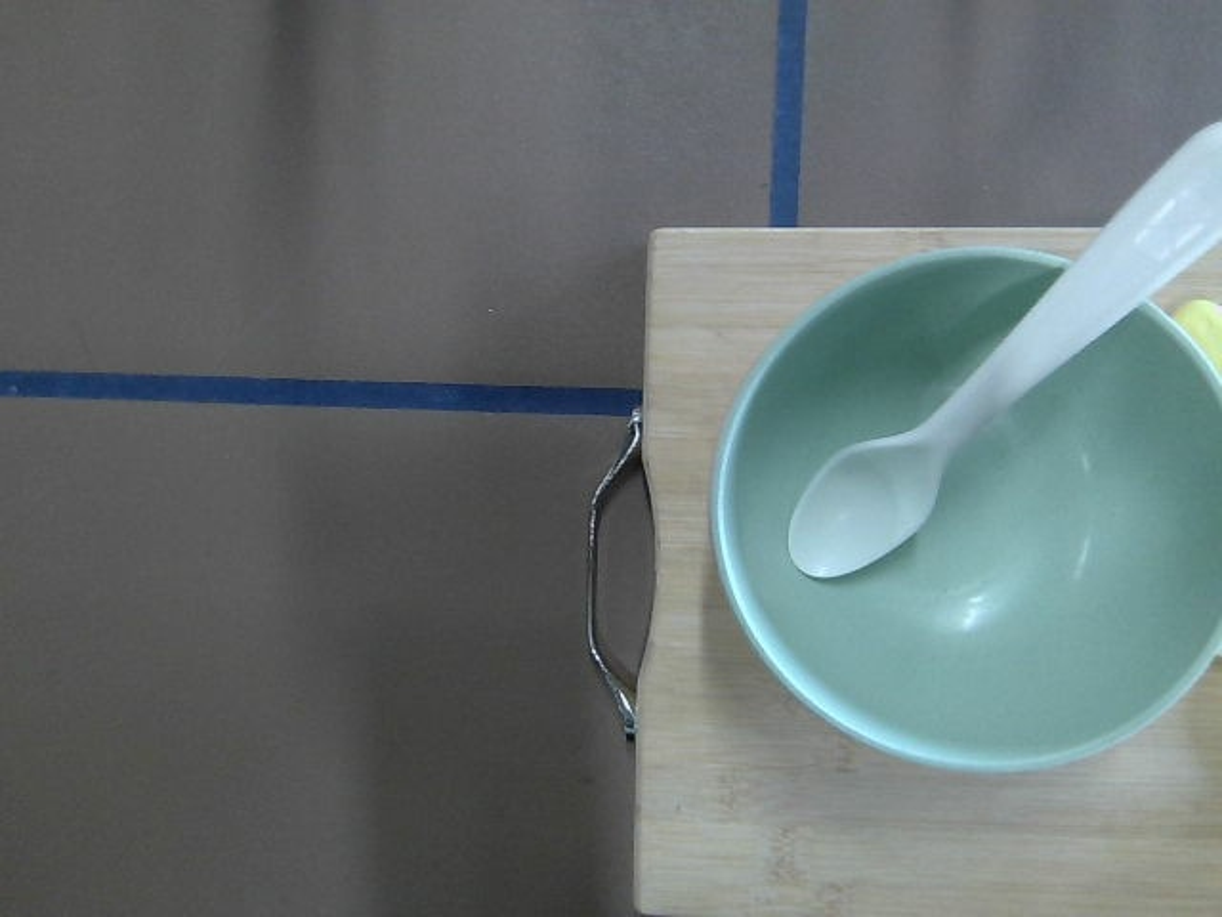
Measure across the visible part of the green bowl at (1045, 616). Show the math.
True span: about 13.4 cm
Opposite edges: (966, 249), (966, 768)
Span in the image = 768 - 249 = 519 px
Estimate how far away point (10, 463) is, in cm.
33.8
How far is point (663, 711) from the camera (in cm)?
30.6
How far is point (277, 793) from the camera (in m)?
0.331
